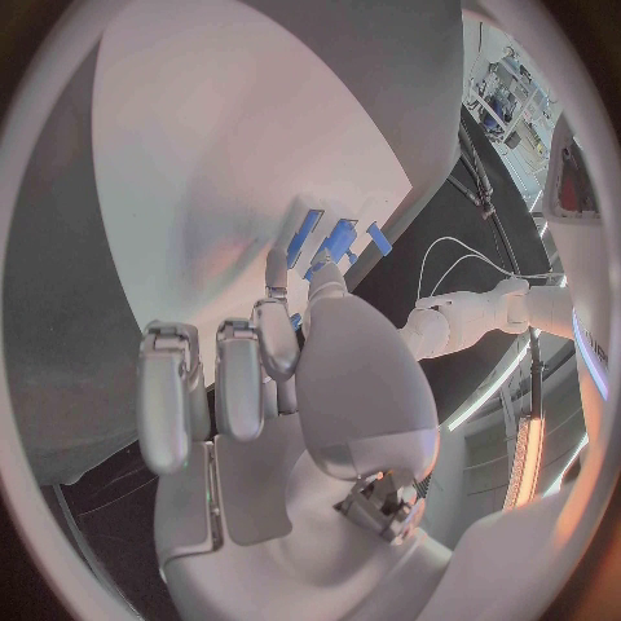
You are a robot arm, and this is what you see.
[request] What's the camera's distance to the surface at (391, 206)? Answer in a sentence.
[reply] It's about 25.8 cm away.
[request] Report the depth value at the surface at (418, 353). Tell me briefly.
[reply] Maybe 31.9 cm.
[request] Depth of the surface at (446, 437) from the viewer? Answer in a sentence.
[reply] It's 148.5 cm away.
[request] How far away does the surface at (361, 193) sit from the point where this was shot? Tell me briefly.
[reply] Somewhere near 16.5 cm.
[request] Which object, the surface at (225, 174) or the surface at (295, 217), has more distance to the camera? Answer in a sentence.
[reply] The surface at (295, 217) is further away.
[request] How far from the camera would you say the surface at (242, 193) is? Answer in a sentence.
[reply] It's about 8.2 cm away.
